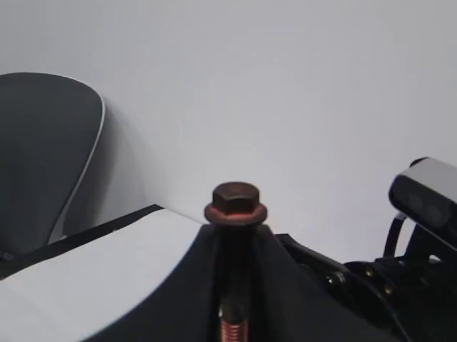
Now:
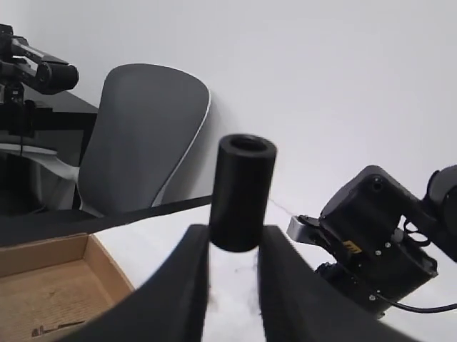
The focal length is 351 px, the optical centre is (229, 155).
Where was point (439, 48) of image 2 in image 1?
[331, 47]
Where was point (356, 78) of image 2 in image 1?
[256, 80]
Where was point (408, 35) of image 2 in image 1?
[300, 35]
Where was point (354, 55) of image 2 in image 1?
[251, 56]
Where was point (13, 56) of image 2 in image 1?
out of view
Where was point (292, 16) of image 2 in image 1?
[183, 16]
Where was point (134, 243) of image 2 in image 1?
[8, 307]
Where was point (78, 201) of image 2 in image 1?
out of view
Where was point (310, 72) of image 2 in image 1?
[210, 76]
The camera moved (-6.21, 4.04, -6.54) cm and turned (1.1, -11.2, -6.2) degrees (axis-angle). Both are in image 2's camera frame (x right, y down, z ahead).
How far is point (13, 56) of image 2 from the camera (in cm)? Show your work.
Match in image 1: out of view, so can't triangulate
Depth by eye ≈ 112.5 cm
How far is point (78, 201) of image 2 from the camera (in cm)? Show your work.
Match in image 1: out of view, so can't triangulate
Depth by eye ≈ 142.2 cm
